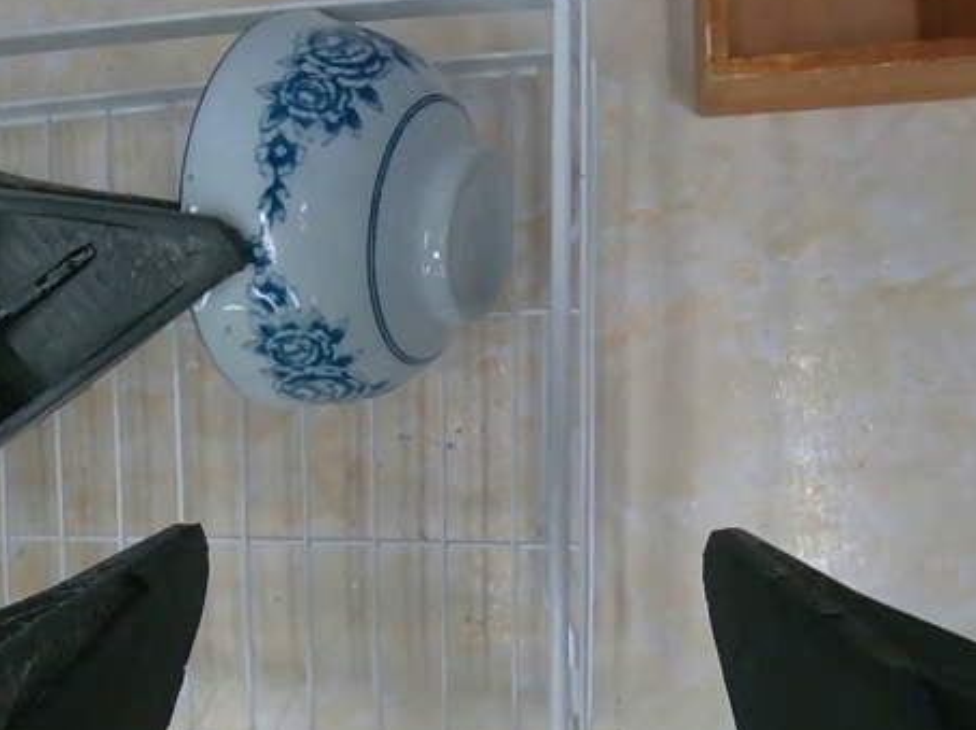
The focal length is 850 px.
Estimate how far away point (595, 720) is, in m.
0.355
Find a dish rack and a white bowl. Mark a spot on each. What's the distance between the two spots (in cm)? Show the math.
Dish rack: pixel (397, 632), depth ≈ 36.7 cm
White bowl: pixel (335, 147), depth ≈ 20.2 cm
Difference in the image plane ≈ 15.7 cm
Depth difference = 36.7 - 20.2 = 16.5 cm
Distance = sqrt(difference in the image plane^2 + depth difference^2) = sqrt(15.7^2 + 16.5^2) = 22.8 cm
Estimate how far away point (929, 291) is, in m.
0.319
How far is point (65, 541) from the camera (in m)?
0.393
